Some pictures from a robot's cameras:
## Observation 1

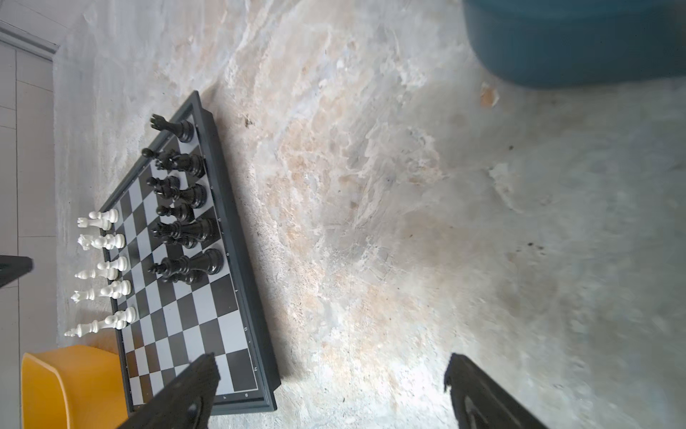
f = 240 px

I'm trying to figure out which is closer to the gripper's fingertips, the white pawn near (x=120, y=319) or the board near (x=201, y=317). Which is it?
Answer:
the board
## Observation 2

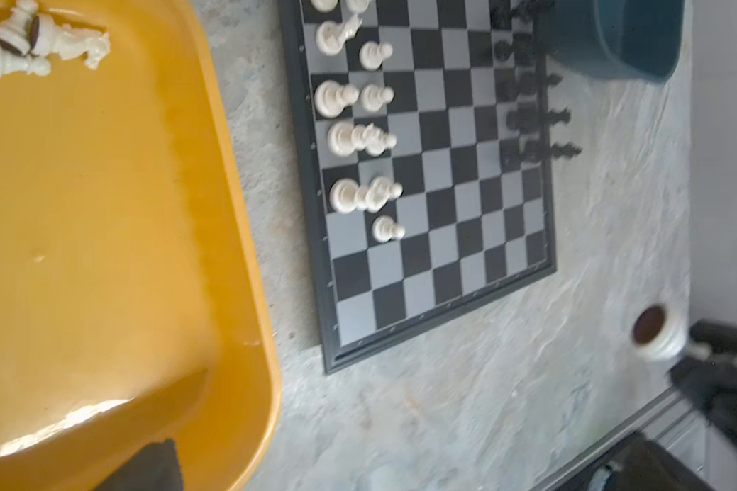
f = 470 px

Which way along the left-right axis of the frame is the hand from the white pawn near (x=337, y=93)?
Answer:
right
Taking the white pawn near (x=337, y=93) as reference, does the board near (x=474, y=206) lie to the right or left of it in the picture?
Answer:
right
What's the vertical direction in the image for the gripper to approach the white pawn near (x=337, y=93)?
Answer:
up
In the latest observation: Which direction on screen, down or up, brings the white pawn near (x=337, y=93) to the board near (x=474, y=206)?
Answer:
down
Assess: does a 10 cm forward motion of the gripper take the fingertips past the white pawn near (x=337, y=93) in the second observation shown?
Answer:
no
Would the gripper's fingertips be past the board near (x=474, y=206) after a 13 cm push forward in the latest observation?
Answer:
no
